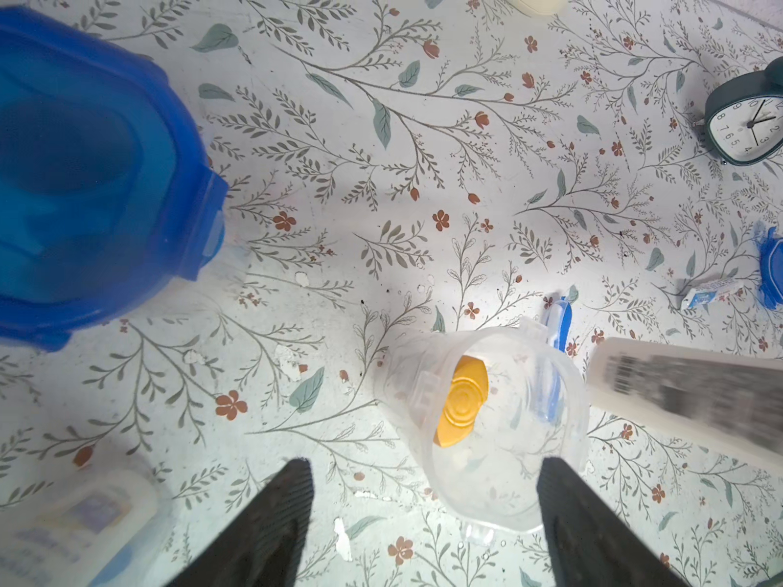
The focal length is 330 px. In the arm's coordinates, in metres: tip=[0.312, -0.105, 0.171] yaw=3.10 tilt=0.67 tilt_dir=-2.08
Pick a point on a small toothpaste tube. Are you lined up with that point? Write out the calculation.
Small toothpaste tube: at (711, 294)
Where the gripper would land if it went straight down: (362, 387)
Gap right in the picture ≈ 0.380 m
Gap up in the picture ≈ 0.077 m
Picture right, in the arm's axes = (cos(yaw), sin(yaw)) = (cos(3.10), sin(3.10)) = (-0.999, 0.042)
Picture up, in the arm's axes = (-sin(yaw), cos(yaw)) = (-0.042, -0.999)
Move = gap right × picture right + gap up × picture up = 0.380 × (-0.999, 0.042) + 0.077 × (-0.042, -0.999) = (-0.383, -0.061) m
Target = tip + move = (0.312, -0.105) + (-0.383, -0.061) = (-0.071, -0.166) m
Distance to move = √((-0.383)² + (-0.061)²) = 0.388 m
Lined up (within 0.02 m)? 0.388 ≥ 0.02, so no
